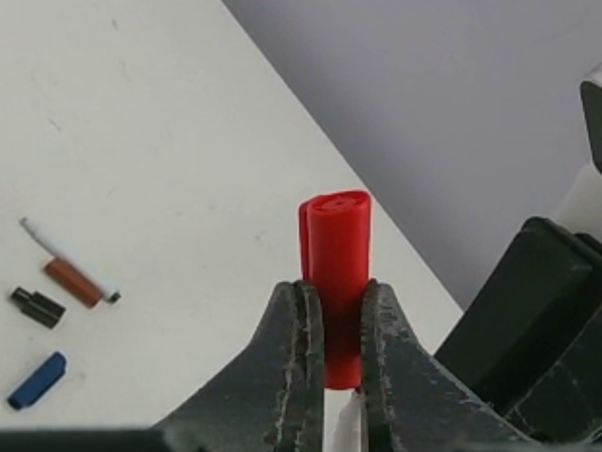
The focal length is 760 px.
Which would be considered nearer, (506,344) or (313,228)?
(313,228)

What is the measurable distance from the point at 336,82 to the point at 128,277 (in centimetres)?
36.8

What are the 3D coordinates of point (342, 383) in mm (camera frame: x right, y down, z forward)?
(8, 30, 146)

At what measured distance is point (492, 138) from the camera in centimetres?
74.6

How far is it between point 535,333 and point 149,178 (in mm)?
469

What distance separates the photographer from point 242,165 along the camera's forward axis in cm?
70.3

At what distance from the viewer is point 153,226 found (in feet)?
1.96

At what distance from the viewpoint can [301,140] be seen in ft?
2.56

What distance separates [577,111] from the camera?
0.69m

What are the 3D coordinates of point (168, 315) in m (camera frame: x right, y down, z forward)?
(-0.096, 0.065, 0.561)

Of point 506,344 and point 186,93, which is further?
point 186,93

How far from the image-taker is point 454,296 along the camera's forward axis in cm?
80.6

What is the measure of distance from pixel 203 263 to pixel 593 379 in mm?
453

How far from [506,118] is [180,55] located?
324mm

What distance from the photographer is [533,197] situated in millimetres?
740

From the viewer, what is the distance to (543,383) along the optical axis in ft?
0.62

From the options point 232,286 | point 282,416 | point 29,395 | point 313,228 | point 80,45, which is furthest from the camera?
point 80,45

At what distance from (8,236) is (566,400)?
0.42 m

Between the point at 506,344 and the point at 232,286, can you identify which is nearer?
the point at 506,344

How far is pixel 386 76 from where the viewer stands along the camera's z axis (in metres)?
0.79

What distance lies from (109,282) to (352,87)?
382mm

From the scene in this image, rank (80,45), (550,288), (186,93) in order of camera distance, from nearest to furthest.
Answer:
1. (550,288)
2. (80,45)
3. (186,93)

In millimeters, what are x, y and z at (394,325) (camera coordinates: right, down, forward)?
(15, 16, 121)
